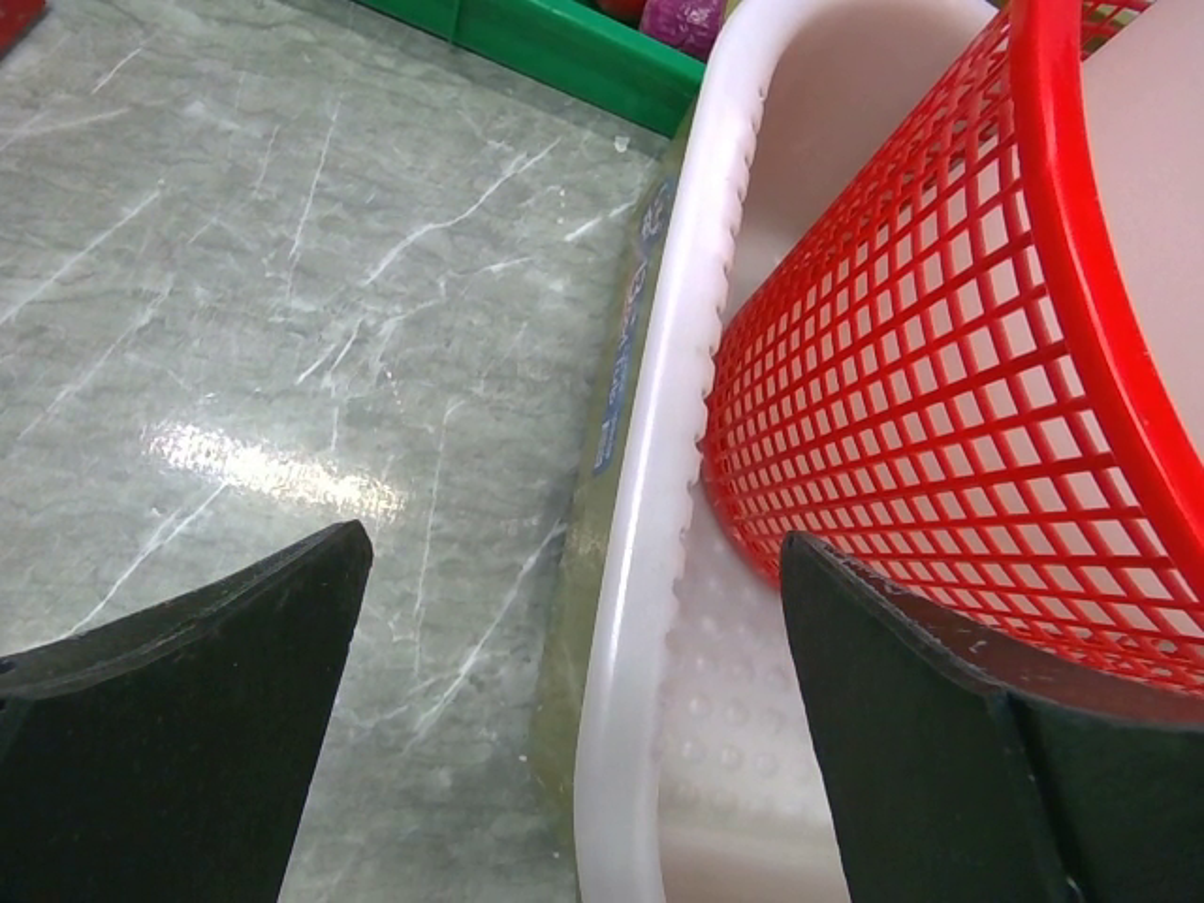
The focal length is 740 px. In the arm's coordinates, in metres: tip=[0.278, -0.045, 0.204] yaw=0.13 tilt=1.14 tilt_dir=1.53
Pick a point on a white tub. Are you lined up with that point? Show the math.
White tub: pixel (700, 807)
Where the gripper would land if it went straight down: (439, 588)
Offset right in the picture ≈ 0.110 m
Offset up in the picture ≈ -0.090 m
Picture right, in the arm's axes = (cos(yaw), sin(yaw)) = (cos(0.13), sin(0.13)) = (0.992, 0.130)
Picture up, in the arm's axes = (-sin(yaw), cos(yaw)) = (-0.130, 0.992)
Move = offset right * picture right + offset up * picture up = 0.110 * (0.992, 0.130) + (-0.090) * (-0.130, 0.992) = (0.121, -0.075) m
Goal = tip + move = (0.278, -0.045) + (0.121, -0.075) = (0.399, -0.120) m
Distance to move = sqrt(0.121^2 + (-0.075)^2) = 0.142 m
Lined up (within 0.02 m)? 0.142 >= 0.02, so no
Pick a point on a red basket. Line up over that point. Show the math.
Red basket: pixel (937, 399)
Where the gripper would land if it went straight down: (439, 588)
Offset right in the picture ≈ 0.089 m
Offset up in the picture ≈ 0.038 m
Picture right, in the arm's axes = (cos(yaw), sin(yaw)) = (cos(0.13), sin(0.13)) = (0.992, 0.130)
Picture up, in the arm's axes = (-sin(yaw), cos(yaw)) = (-0.130, 0.992)
Move = offset right * picture right + offset up * picture up = 0.089 * (0.992, 0.130) + 0.038 * (-0.130, 0.992) = (0.083, 0.049) m
Goal = tip + move = (0.278, -0.045) + (0.083, 0.049) = (0.361, 0.004) m
Distance to move = sqrt(0.083^2 + 0.049^2) = 0.096 m
Lined up before the move (within 0.02 m)? 0.096 >= 0.02, so no
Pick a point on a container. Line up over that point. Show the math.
Container: pixel (557, 42)
Where the gripper would land if it went straight down: (439, 588)
Offset right in the picture ≈ 0.034 m
Offset up in the picture ≈ 0.258 m
Picture right, in the arm's axes = (cos(yaw), sin(yaw)) = (cos(0.13), sin(0.13)) = (0.992, 0.130)
Picture up, in the arm's axes = (-sin(yaw), cos(yaw)) = (-0.130, 0.992)
Move = offset right * picture right + offset up * picture up = 0.034 * (0.992, 0.130) + 0.258 * (-0.130, 0.992) = (0.000, 0.260) m
Goal = tip + move = (0.278, -0.045) + (0.000, 0.260) = (0.278, 0.215) m
Distance to move = sqrt(0.000^2 + 0.260^2) = 0.260 m
Lined up before the move (within 0.02 m)? 0.260 >= 0.02, so no
